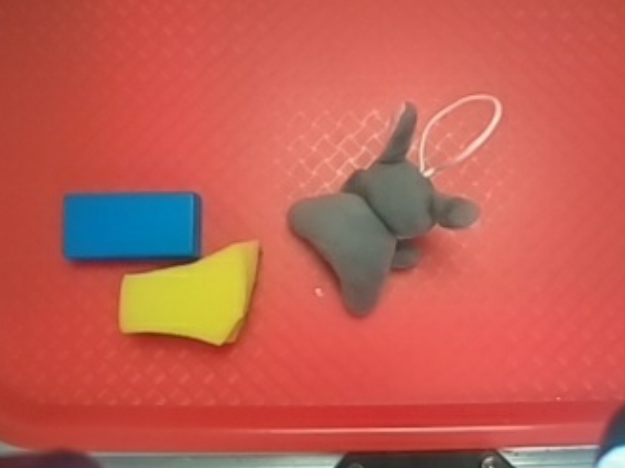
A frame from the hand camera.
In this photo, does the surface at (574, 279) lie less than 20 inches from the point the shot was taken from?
yep
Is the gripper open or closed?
It looks open, with dark tips far apart at the two bottom corners.
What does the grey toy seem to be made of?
Soft, stuffed fabric
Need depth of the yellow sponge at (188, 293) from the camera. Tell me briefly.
Measured from the camera, the yellow sponge at (188, 293) is 10.4 inches away.
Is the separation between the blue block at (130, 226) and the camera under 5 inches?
nope
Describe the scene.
A red tray with a textured surface holds a blue rectangular block, a yellow piece that looks like a sponge, and a grey plush toy with a white loop. The block and the yellow piece are close together on the left, and the toy lies to their right.
